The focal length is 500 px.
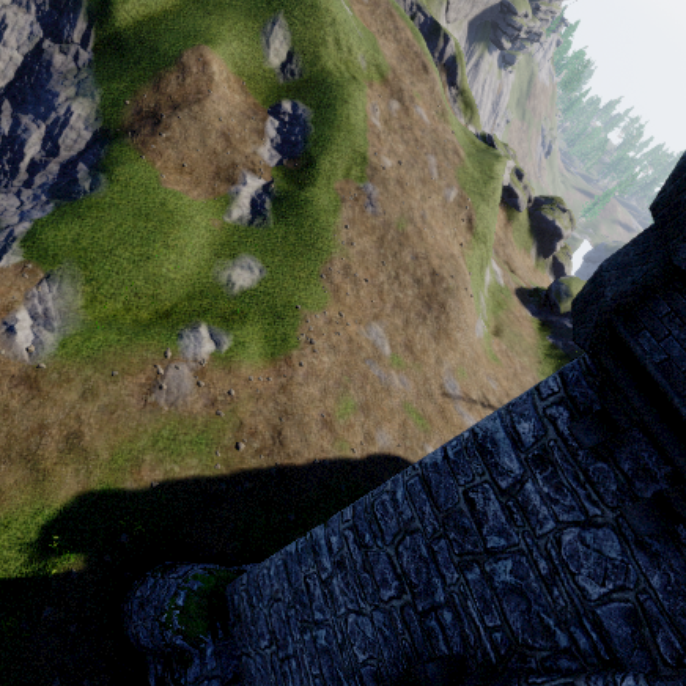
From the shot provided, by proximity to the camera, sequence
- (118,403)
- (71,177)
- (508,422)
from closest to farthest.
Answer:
(508,422)
(118,403)
(71,177)

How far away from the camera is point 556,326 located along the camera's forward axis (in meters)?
43.2

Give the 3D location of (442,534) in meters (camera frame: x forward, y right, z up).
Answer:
(8.28, 1.49, -2.91)

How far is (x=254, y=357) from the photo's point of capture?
22.4m

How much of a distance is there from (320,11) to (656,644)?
38529mm

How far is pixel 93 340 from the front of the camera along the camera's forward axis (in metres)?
19.3

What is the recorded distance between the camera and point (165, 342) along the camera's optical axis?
20754 millimetres

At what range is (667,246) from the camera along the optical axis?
17.1 feet

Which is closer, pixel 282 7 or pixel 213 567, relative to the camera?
pixel 213 567

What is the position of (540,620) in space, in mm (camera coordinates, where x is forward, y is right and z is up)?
(7054, 2456, -3489)

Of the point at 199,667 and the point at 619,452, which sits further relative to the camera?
the point at 199,667

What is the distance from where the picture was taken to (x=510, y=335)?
38.6 meters

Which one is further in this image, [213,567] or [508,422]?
[213,567]

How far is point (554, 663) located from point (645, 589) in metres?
1.65

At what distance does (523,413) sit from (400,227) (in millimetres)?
26018

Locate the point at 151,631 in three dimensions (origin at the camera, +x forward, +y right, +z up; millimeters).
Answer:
(13962, -5286, -7833)

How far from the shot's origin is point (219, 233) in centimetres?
2610

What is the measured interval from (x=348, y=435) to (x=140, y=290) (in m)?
11.5

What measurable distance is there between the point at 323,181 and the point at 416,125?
1223 cm

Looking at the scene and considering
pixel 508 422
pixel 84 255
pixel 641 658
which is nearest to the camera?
pixel 641 658

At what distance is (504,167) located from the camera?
43175 mm

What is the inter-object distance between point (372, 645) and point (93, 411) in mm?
12979

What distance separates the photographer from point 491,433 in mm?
7647
